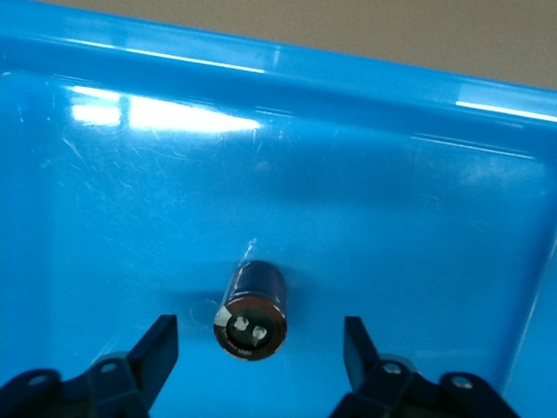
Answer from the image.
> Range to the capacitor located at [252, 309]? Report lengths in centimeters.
13.8cm
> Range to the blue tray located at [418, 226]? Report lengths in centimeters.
17.2cm
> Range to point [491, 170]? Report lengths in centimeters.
16.5cm
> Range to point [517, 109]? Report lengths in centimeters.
13.2cm
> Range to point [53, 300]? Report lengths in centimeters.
18.0cm
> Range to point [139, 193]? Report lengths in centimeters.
16.8cm
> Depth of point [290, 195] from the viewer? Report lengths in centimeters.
16.8cm
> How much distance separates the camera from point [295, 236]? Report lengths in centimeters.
17.3cm
